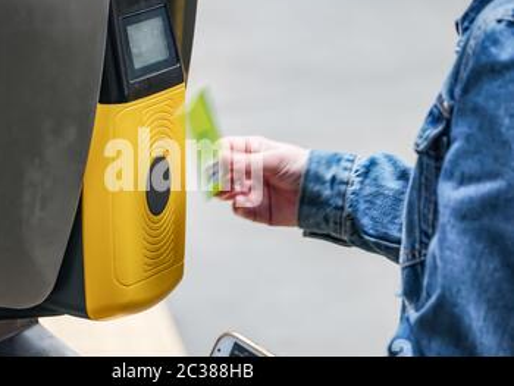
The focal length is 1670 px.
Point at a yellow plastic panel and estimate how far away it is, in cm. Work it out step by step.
Position in the image: (127, 215)
Endpoints: (121, 314), (147, 97)
Size in pixels = sqrt((147 - 121)^2 + (314 - 97)^2) = 219 px
Physical size: about 17.9 cm
Depth = focal length * physical size / size in pixels = 1670 * 17.9 / 219 = 136.5 cm
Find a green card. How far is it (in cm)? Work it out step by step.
Position in the image: (204, 141)
Endpoints: (200, 91), (213, 195)
Size in pixels = sqrt((213 - 200)^2 + (195 - 91)^2) = 105 px
Physical size: about 8.6 cm
Depth = focal length * physical size / size in pixels = 1670 * 8.6 / 105 = 136.8 cm
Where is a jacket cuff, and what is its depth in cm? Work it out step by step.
Position in the image: (326, 195)
Endpoints: (320, 237), (331, 153)
Size in pixels = sqrt((331 - 320)^2 + (237 - 153)^2) = 85 px
Physical size: about 7.3 cm
Depth = focal length * physical size / size in pixels = 1670 * 7.3 / 85 = 143.4 cm
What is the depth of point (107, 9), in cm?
130.7
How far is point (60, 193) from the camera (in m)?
1.33
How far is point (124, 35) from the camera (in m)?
1.34
